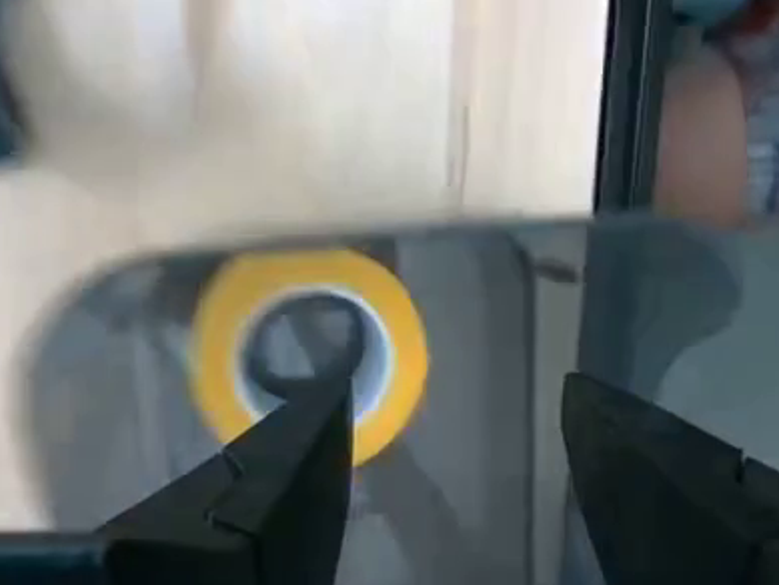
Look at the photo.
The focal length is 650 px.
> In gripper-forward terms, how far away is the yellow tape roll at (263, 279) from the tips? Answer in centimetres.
Around 7.8 centimeters to go.
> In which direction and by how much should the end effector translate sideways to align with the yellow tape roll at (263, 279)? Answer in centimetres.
My estimate is 4.9 centimeters left.
